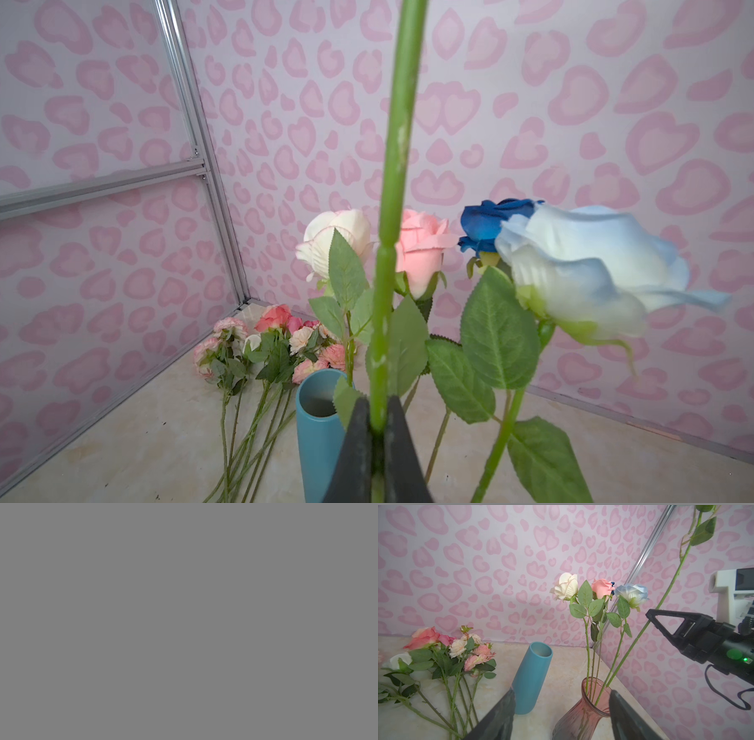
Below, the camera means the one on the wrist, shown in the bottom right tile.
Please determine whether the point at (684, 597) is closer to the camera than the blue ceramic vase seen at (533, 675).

No.

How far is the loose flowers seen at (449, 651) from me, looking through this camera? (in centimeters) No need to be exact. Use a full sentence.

The depth of the loose flowers seen at (449, 651) is 45 centimeters.

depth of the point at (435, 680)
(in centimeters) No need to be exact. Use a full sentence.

The point at (435, 680) sits 40 centimeters from the camera.

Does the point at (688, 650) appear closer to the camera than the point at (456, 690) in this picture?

Yes.

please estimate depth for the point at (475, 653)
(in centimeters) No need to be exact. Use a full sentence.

The z-distance from the camera to the point at (475, 653) is 49 centimeters.

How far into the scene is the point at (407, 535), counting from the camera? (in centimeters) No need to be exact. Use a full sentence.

The point at (407, 535) appears at a camera distance of 40 centimeters.

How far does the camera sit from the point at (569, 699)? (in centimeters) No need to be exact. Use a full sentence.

The point at (569, 699) is at a depth of 54 centimeters.

